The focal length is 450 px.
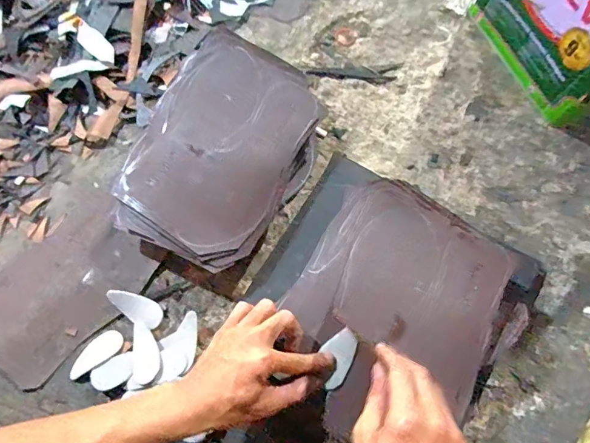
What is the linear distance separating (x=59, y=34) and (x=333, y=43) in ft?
1.40

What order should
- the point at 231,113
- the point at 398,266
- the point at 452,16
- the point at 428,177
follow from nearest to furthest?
the point at 398,266
the point at 231,113
the point at 428,177
the point at 452,16

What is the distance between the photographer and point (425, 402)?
353 mm

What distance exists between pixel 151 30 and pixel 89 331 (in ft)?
1.51

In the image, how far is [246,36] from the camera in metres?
0.67

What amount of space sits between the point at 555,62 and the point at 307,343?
18.49 inches

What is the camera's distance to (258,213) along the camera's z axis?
0.54 metres

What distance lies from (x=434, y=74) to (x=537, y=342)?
1.264 ft

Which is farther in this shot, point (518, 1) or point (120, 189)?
point (518, 1)

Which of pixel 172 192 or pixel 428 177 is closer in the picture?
pixel 172 192

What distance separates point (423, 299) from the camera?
0.49 metres

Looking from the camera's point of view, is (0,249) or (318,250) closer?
(318,250)

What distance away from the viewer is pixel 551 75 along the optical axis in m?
0.59

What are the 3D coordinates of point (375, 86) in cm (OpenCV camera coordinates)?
(11.6, -19.7, 65.5)

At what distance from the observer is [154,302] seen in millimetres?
536

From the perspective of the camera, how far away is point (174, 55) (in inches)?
27.02

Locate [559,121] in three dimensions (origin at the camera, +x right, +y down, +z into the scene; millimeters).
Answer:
(364, -138, 625)

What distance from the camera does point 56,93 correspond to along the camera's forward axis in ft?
2.19

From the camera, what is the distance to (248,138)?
0.55 m

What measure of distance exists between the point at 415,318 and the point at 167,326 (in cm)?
28.7

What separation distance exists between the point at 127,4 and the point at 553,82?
627 millimetres

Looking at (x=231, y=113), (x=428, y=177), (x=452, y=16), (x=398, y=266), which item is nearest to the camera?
(x=398, y=266)

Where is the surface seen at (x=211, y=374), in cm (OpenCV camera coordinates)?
(-7.6, 14.0, 40.7)
